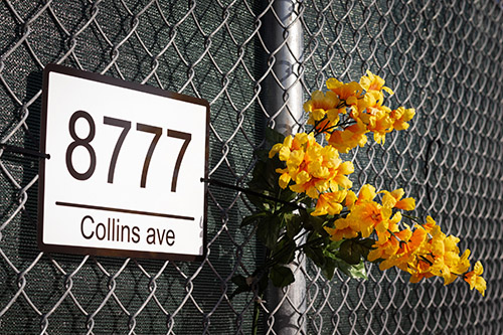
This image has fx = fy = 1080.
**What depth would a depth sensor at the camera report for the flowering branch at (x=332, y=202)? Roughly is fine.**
1.5 meters

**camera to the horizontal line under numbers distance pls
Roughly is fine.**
1.5 meters

